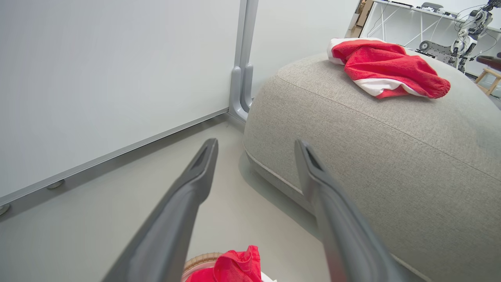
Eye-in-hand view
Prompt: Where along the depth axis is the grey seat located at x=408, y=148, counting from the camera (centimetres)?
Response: roughly 29.2 centimetres

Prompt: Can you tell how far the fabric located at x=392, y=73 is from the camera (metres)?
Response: roughly 0.330 metres

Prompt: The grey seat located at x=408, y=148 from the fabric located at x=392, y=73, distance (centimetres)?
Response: roughly 13.4 centimetres

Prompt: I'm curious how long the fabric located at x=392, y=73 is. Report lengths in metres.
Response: roughly 0.222 metres

